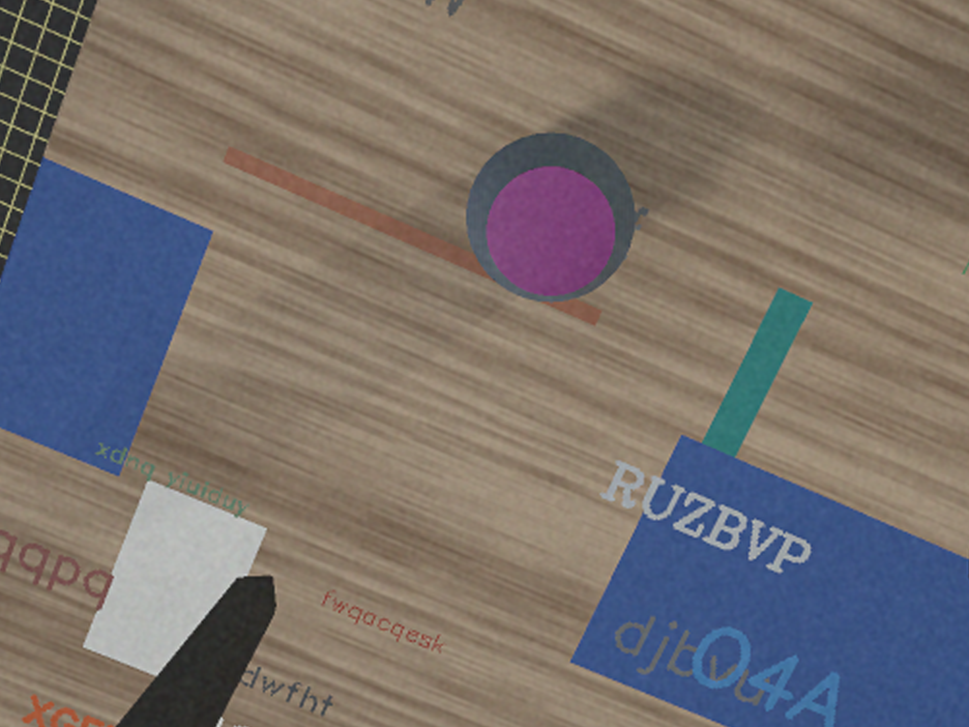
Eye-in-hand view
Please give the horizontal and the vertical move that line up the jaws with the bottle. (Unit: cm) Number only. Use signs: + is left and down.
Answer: (+1.0, -4.4)
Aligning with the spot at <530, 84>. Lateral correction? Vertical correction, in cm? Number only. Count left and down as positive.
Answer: (+1.5, -7.8)
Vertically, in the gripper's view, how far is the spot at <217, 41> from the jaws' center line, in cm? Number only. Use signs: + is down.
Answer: -9.3
